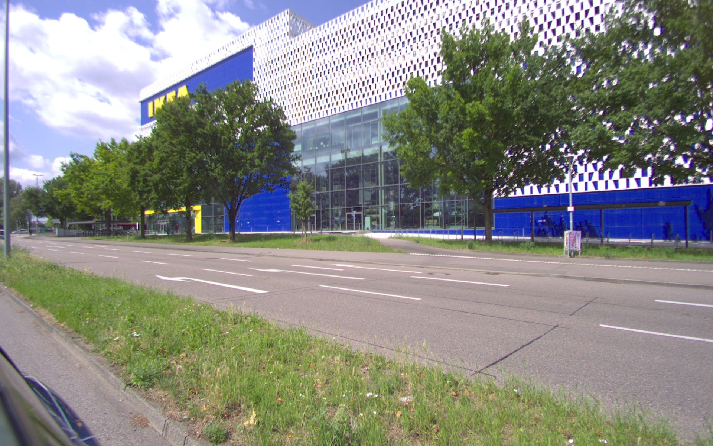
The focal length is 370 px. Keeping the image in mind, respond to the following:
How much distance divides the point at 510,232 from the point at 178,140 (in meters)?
32.5

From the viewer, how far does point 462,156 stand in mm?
22125

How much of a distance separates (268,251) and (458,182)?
619 inches

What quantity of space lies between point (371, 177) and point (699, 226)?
3827 centimetres

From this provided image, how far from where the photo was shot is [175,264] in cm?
1569

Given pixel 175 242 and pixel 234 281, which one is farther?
pixel 175 242

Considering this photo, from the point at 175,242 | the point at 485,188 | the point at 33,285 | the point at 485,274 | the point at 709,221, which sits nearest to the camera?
the point at 33,285

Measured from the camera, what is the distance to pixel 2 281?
379 inches

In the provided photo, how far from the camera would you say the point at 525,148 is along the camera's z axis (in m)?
21.7

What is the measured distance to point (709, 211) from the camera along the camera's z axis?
88.4 feet

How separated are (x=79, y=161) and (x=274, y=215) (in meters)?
28.6

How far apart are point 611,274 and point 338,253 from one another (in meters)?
13.9

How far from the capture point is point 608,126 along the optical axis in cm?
1780

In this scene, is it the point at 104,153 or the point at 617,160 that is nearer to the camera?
the point at 617,160

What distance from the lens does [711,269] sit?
12.6 metres

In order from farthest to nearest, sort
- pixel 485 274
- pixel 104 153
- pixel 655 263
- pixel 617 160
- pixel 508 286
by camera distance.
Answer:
pixel 104 153
pixel 617 160
pixel 655 263
pixel 485 274
pixel 508 286

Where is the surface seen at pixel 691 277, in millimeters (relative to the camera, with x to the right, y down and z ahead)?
(10286, 1622, 11200)

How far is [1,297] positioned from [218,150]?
24.1 meters

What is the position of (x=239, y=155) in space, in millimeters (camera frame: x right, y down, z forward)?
(-10963, -6359, 36447)

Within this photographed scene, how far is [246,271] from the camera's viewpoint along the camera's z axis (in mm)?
12993

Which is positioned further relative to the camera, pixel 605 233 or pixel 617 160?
pixel 605 233

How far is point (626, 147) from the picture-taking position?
1764cm

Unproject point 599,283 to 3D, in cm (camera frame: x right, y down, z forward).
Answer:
(723, 173, 1078)
